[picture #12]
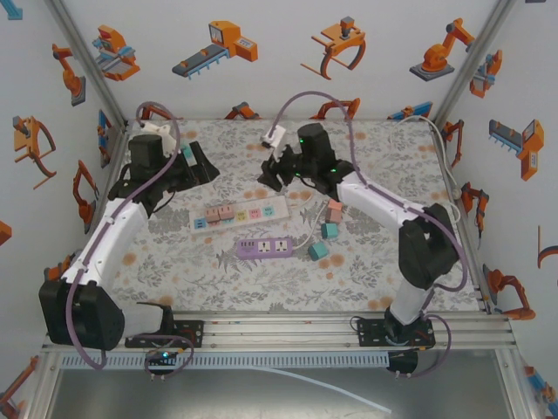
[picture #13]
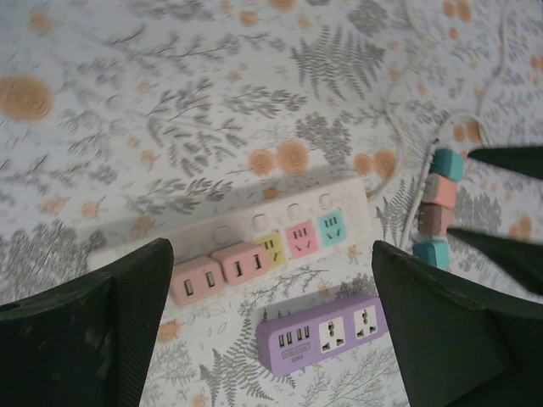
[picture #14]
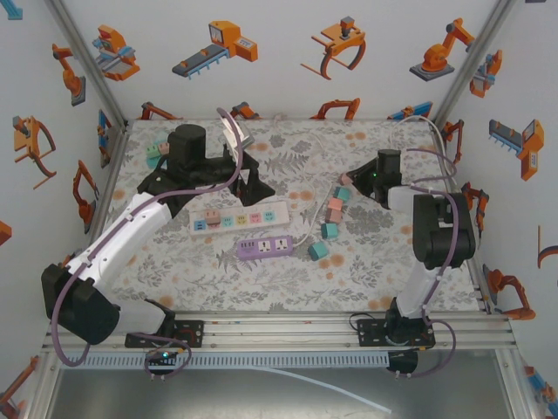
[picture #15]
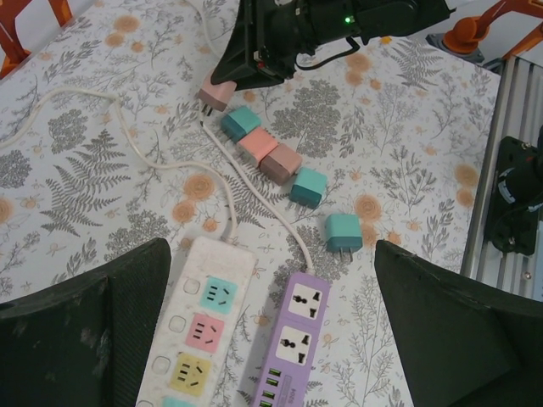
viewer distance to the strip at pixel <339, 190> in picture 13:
15.0 in
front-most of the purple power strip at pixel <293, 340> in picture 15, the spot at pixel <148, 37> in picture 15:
the purple power strip at pixel <293, 340> in picture 15
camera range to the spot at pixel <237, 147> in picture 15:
18.5 in
